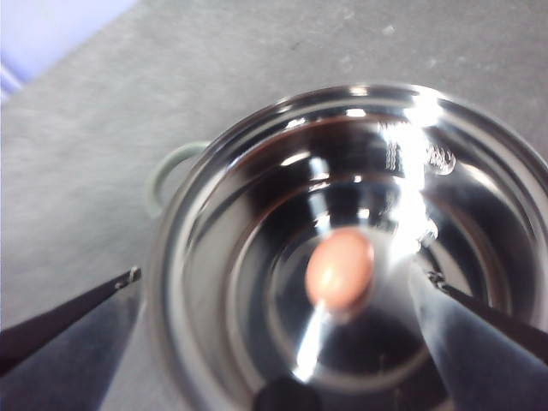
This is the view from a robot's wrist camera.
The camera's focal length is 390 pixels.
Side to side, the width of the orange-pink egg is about 1.8 inches.
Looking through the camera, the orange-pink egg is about 10.1 inches away.
